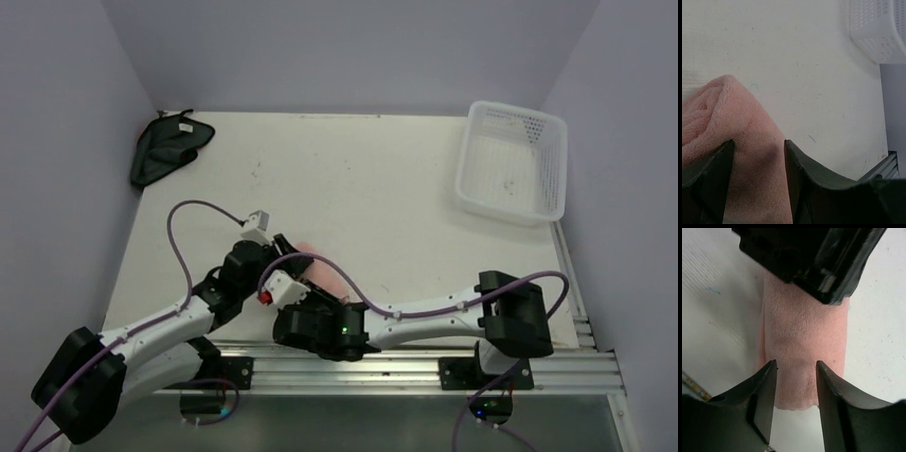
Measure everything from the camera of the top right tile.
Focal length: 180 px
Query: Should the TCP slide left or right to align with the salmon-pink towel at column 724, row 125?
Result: It's left for the salmon-pink towel at column 724, row 125.
